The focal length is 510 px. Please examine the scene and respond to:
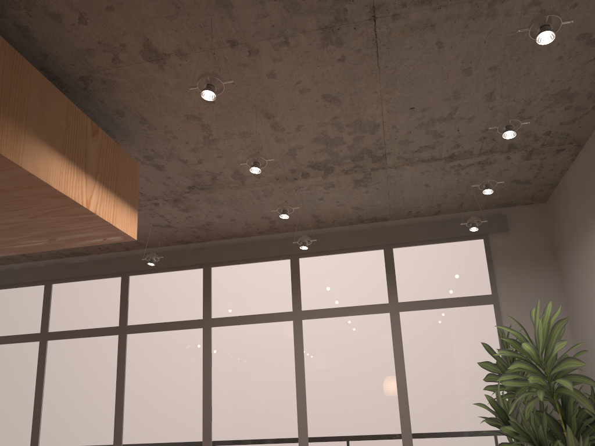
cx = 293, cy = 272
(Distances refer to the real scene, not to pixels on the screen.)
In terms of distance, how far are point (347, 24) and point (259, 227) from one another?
3.05 metres

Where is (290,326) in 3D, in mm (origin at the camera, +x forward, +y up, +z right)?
(5474, -575, -38)

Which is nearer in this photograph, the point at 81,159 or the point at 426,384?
the point at 81,159

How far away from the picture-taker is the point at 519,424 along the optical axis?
3.52 m

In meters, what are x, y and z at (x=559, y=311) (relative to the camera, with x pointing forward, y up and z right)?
(3.44, -0.26, 1.78)

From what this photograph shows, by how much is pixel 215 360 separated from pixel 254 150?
253cm

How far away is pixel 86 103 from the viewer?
3283 mm

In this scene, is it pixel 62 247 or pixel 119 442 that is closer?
pixel 62 247

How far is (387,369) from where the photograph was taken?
5.15 m

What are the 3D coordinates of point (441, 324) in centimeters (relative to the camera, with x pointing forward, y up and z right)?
(516, -52, 148)

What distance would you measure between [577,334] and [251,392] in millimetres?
3194

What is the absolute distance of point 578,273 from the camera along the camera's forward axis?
4.53 metres

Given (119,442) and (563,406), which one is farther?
(119,442)

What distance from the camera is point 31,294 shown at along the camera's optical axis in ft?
20.5

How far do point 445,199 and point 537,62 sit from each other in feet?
6.68

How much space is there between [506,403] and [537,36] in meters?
3.01

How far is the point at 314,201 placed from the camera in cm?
496

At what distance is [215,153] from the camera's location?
13.1ft

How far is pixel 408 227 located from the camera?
17.8 ft

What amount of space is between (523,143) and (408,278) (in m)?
1.79

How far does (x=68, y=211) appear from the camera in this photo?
2993mm

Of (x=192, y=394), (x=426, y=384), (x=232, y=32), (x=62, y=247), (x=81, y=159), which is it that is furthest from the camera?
(x=192, y=394)

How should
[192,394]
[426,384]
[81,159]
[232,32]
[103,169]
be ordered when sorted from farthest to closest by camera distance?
[192,394] → [426,384] → [103,169] → [81,159] → [232,32]
